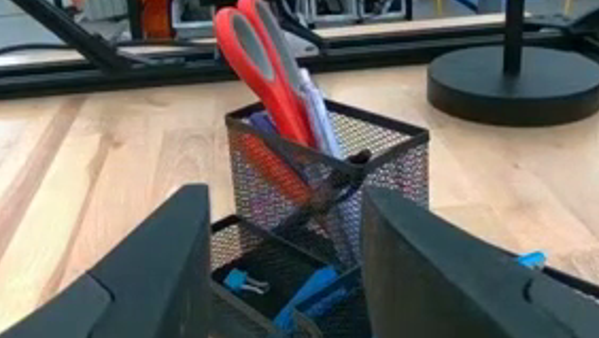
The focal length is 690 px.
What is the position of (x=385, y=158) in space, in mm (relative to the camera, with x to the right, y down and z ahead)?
(39, -6, 330)

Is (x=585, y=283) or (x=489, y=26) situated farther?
(x=489, y=26)

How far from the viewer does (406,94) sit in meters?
0.692

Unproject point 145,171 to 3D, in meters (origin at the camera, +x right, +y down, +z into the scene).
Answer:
(-0.128, 0.002, 0.558)

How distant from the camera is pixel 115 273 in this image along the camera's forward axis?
0.072 meters

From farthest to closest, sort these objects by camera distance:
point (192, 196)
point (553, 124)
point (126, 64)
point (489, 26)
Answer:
point (489, 26), point (126, 64), point (553, 124), point (192, 196)

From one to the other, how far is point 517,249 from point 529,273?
38.0 cm

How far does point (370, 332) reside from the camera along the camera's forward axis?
34.4 cm

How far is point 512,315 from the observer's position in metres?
0.069

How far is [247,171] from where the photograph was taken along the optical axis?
384 millimetres

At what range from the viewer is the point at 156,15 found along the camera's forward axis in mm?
2621

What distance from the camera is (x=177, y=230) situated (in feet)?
0.280

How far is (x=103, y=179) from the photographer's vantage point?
1.799 ft

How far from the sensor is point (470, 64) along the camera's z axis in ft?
2.224

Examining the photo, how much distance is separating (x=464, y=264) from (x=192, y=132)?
562 mm

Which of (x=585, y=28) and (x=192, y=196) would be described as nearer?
(x=192, y=196)

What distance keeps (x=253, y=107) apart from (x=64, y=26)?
397 mm

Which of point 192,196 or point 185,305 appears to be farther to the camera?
point 192,196

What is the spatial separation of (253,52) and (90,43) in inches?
16.04

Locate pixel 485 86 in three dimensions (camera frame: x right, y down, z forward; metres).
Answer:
(0.161, -0.074, 0.622)

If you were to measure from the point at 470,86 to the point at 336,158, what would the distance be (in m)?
0.327

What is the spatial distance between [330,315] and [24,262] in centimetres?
22.5

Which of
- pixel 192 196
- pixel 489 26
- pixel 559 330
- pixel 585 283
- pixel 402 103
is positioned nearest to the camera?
pixel 559 330
